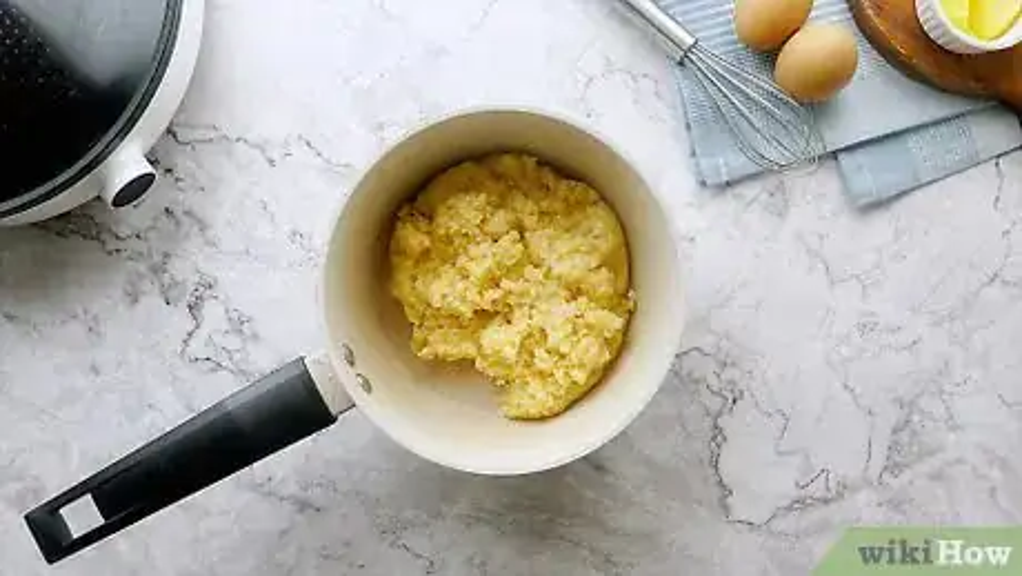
Input: How far from the camera would you say the cooked batter mixture at <514, 279> is?
(A) 1.0ft
(B) 4.2ft
(C) 0.5ft
(D) 2.1ft
Output: (B)
Input: Estimate the white saucepan at <387, 350>'s real width, not how big it looks in the image.
Output: 0.5ft
Input: How broad is the pan handle at <196, 454>?
(A) 0.1ft
(B) 0.2ft
Output: (A)
Input: Width across the cooked batter mixture at <514, 279>, please.
(A) 0.5ft
(B) 0.9ft
Output: (A)
Input: Verify: width of the egg shell at <816, 63> > 0.06ft?
(A) No
(B) Yes
Output: (B)
Input: The whisk wire at <756, 112>: how long?
(A) 0.6ft
(B) 0.3ft
Output: (B)
